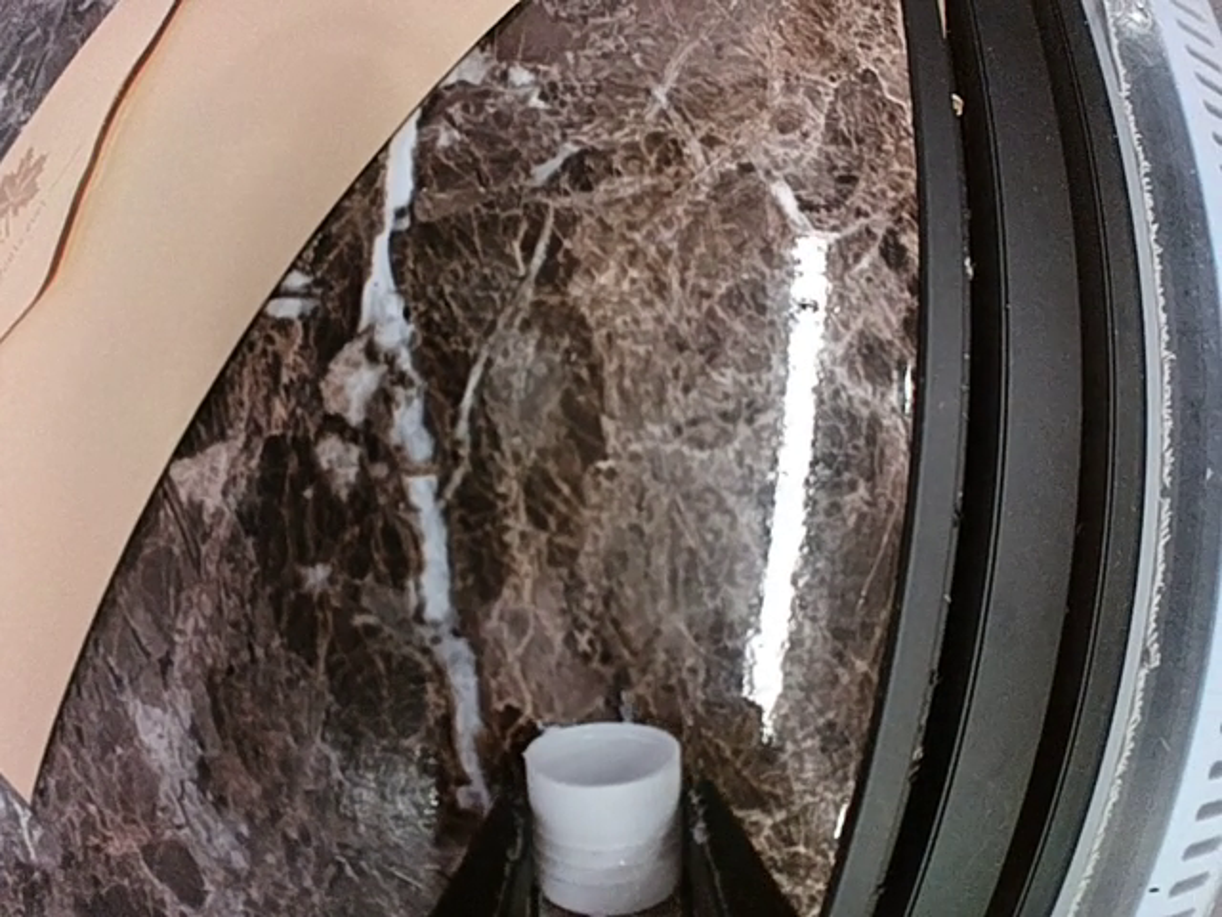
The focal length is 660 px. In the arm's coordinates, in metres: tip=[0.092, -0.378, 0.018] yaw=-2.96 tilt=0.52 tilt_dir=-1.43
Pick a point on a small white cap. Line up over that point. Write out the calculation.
Small white cap: at (604, 782)
Going straight down, the gripper lands at: (610, 808)
Error right in the image ≈ -0.001 m
Error up in the image ≈ 0.012 m
Image right, in the arm's axes = (cos(yaw), sin(yaw)) = (cos(-2.96), sin(-2.96)) = (-0.984, -0.181)
Image up, in the arm's axes = (-sin(yaw), cos(yaw)) = (0.181, -0.984)
Move = error right × image right + error up × image up = -0.001 × (-0.984, -0.181) + 0.012 × (0.181, -0.984) = (0.003, -0.012) m
New position = tip + move = (0.092, -0.378) + (0.003, -0.012) = (0.095, -0.390) m
Distance to move = √(0.003² + (-0.012)²) = 0.012 m
Lined up already (within 0.02 m)? 0.012 < 0.02, so yes
